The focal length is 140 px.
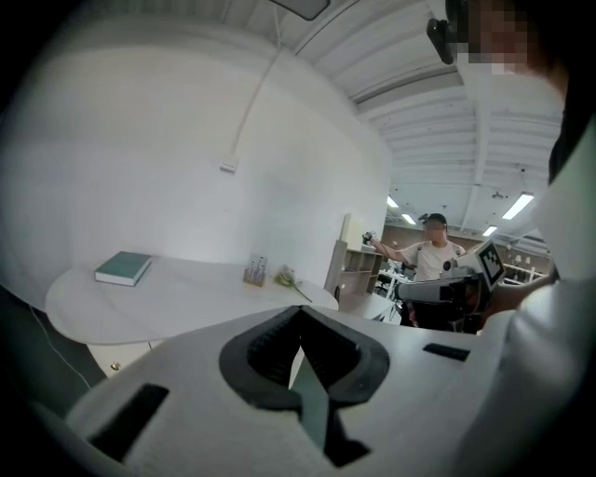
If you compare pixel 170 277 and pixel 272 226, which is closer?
pixel 170 277

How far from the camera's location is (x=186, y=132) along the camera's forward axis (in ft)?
1.788

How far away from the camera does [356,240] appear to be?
1349mm

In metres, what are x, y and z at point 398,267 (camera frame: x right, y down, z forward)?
(2.648, 0.814, 3.268)

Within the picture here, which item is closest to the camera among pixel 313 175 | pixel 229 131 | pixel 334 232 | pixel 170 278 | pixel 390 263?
pixel 170 278

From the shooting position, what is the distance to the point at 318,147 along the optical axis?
3.400 feet

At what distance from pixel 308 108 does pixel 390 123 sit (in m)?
1.249

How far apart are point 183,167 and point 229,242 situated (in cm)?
50.9

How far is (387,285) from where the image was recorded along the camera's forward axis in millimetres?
3535

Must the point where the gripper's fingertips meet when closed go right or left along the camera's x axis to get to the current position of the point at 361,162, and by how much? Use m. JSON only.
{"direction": "right", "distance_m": 0.686}

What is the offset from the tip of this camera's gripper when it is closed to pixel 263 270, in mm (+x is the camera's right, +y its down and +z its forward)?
(-184, 108, 552)

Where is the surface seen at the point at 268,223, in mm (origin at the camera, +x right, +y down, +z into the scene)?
(-204, -97, 922)

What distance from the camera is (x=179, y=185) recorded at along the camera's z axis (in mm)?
596

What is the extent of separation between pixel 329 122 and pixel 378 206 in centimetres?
119.6

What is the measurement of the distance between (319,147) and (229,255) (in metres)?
1.075

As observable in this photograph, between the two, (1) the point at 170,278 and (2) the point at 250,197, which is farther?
(2) the point at 250,197

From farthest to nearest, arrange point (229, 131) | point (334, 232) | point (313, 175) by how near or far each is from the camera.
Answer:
point (334, 232), point (313, 175), point (229, 131)

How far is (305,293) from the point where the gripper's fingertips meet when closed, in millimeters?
623

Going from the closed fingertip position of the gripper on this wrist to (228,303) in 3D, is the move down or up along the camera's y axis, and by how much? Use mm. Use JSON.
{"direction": "down", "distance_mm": 186}

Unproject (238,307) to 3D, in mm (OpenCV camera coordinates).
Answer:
(-215, 251, 447)

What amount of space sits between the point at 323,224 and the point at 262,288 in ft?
2.515

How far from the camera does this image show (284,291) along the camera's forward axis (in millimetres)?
665

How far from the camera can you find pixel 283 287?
702mm

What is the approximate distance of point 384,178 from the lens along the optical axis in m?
1.708

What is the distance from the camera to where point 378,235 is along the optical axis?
1.807 metres

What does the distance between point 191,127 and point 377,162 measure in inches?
77.05

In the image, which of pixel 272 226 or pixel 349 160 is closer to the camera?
pixel 272 226
